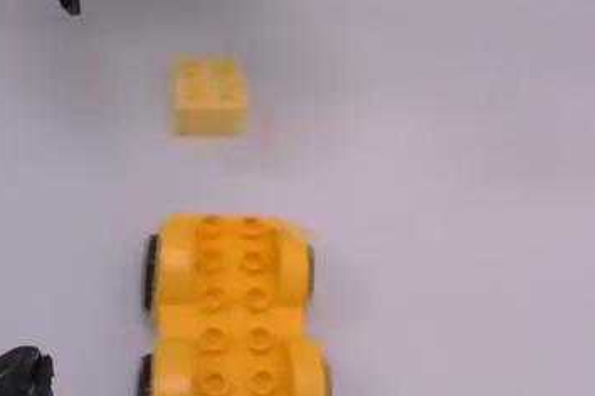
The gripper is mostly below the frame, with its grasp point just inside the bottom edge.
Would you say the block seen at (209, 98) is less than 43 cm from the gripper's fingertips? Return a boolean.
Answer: True
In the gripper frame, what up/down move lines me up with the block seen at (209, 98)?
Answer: 4.3 cm down
